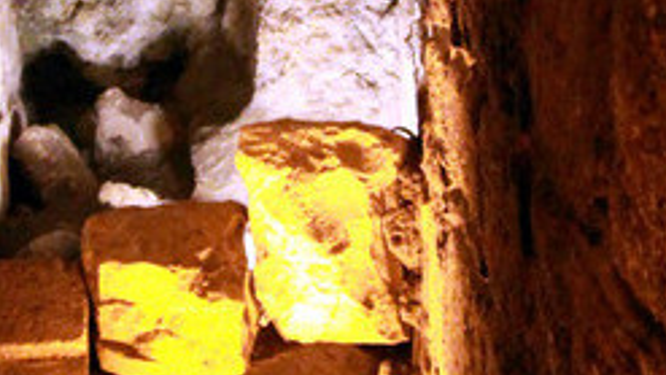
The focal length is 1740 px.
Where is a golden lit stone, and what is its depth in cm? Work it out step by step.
Position in the image: (324, 227)
Opposite edges: (306, 122), (343, 341)
Size in the image = √((343 − 306)² + (341 − 122)²) = 222 px
Actual size ≈ 39.9 cm
Depth = focal length × actual size ÷ size in the image = 1740 × 39.9 ÷ 222 = 312.7 cm
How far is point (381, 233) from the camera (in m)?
3.082
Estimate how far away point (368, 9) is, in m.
3.486
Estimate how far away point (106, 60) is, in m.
3.975
